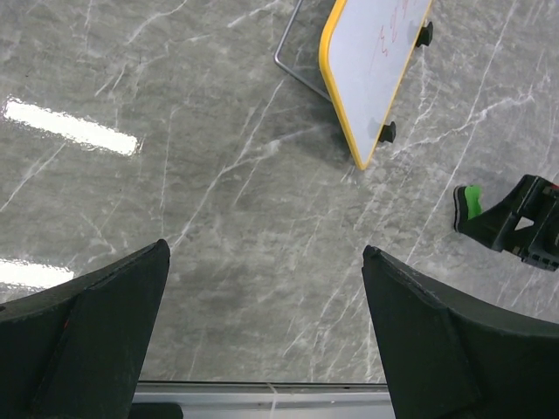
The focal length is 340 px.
Seen from the camera, of pixel (518, 92) and pixel (253, 298) the further one is pixel (518, 92).
The vector from pixel (542, 194) to pixel (327, 357) has a length of 12.9 inches.
The camera depth at pixel (542, 194) is 15.9 inches.
Of pixel (282, 124) and pixel (128, 18), the lower depth value goes to pixel (128, 18).
Of pixel (327, 357) and pixel (481, 182), the one nearer the lens is pixel (327, 357).
Straight-line distance, pixel (518, 92) to pixel (253, 298): 22.6 inches.
